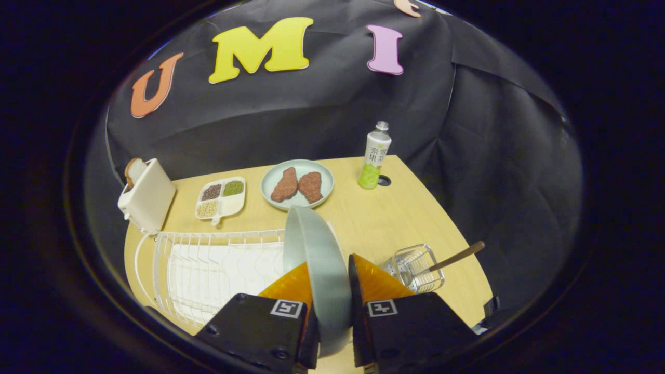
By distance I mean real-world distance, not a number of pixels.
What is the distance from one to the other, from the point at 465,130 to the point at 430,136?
8.77 inches

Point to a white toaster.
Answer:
[147, 195]

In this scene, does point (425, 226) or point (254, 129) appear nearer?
point (425, 226)

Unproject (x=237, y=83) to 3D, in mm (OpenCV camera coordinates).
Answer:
(-337, -413, 364)

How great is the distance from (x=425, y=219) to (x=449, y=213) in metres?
0.604

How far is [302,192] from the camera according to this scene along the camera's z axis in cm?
45.3

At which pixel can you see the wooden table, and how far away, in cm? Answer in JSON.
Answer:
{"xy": [374, 223], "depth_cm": 39.1}

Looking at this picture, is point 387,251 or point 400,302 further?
point 387,251

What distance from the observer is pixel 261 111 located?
480mm

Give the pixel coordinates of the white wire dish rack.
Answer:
[208,265]

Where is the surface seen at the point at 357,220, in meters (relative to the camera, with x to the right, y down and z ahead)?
(0.048, 0.082, 0.397)

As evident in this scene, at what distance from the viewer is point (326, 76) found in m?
0.451

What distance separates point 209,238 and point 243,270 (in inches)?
5.68

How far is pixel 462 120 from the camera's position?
1.950 feet

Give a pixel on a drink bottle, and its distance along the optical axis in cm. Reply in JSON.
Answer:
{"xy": [375, 156], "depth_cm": 39.7}

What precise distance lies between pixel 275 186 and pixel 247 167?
26.9 cm

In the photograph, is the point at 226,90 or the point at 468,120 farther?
the point at 468,120

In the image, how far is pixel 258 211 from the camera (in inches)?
15.95

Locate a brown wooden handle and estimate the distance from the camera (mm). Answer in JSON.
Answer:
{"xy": [457, 255], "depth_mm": 177}

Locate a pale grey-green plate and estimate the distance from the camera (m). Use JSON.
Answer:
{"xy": [317, 259], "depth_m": 0.096}

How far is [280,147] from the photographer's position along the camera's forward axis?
61.3 cm

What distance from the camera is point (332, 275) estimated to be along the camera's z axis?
0.299ft

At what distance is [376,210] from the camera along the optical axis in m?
0.422
